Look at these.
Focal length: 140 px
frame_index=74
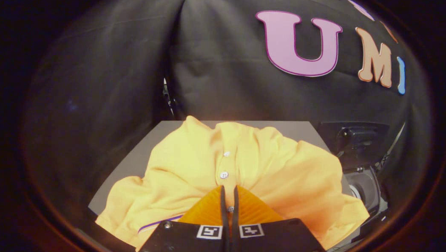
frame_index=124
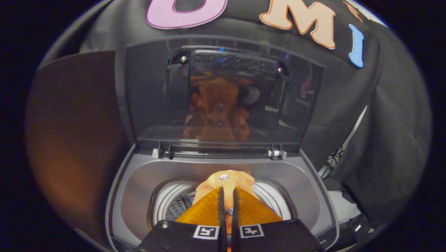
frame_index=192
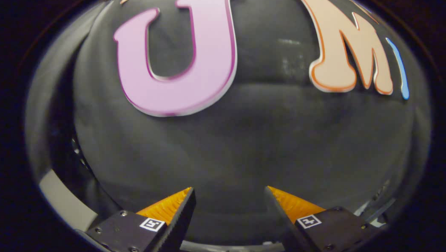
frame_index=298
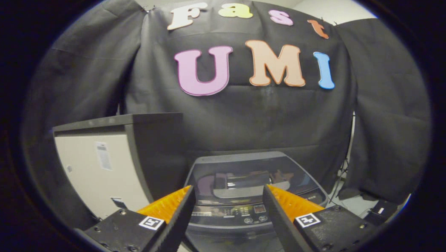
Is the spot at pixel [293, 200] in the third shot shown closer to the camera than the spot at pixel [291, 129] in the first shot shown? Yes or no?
Yes
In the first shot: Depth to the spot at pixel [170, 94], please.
528 mm
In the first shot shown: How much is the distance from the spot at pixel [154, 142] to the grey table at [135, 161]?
66 mm
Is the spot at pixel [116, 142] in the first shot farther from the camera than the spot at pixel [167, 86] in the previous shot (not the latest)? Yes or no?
Yes
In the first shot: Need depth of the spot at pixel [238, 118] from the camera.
560 mm
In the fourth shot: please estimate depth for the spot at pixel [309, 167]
669 mm
